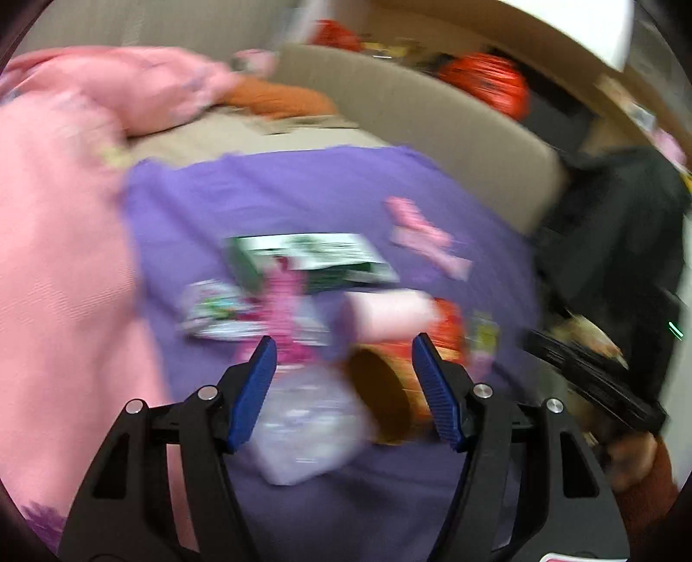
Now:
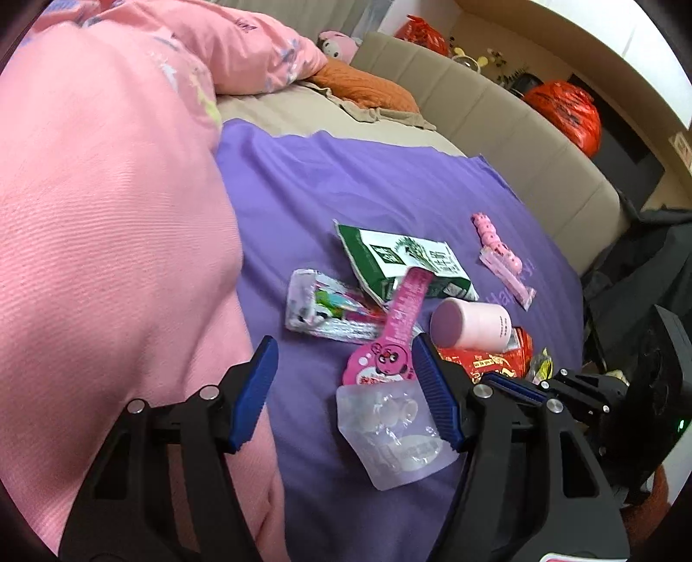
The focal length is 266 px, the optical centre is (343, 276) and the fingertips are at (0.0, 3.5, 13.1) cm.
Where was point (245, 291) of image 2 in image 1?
[147, 309]
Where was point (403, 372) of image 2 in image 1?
[296, 364]
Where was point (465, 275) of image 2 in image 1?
[379, 260]
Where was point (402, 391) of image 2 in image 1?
[301, 381]
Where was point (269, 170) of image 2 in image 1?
[173, 200]
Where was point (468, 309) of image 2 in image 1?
[377, 297]
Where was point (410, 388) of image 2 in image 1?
[310, 377]
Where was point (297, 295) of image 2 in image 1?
[188, 305]
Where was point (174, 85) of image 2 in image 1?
[74, 146]
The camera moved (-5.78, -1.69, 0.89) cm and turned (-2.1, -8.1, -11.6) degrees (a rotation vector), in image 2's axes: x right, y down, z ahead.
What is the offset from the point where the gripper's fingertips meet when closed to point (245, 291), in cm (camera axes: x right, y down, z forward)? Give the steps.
In image 1: (147, 309)
Lens distortion: too large to triangulate
Depth by eye ≈ 18.3 cm
Right of the camera ≈ -7.1 cm
Down from the camera ≈ 1.1 cm
From the fingertips = (right, down, depth) - fingertips = (-7.1, 1.1, 18.3) - (0.0, 3.5, 13.1) = (-7.1, -2.4, 5.2) cm
Between the fingers? no
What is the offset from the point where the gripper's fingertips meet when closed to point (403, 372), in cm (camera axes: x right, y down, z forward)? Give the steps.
In image 1: (296, 364)
Lens distortion: too large to triangulate
Depth by eye ≈ 16.4 cm
Right of the camera ≈ 4.0 cm
Down from the camera ≈ 6.4 cm
From the fingertips = (right, down, depth) - fingertips = (4.0, 6.4, 16.4) - (0.0, 3.5, 13.1) = (4.0, 2.9, 3.3) cm
Between the fingers? no
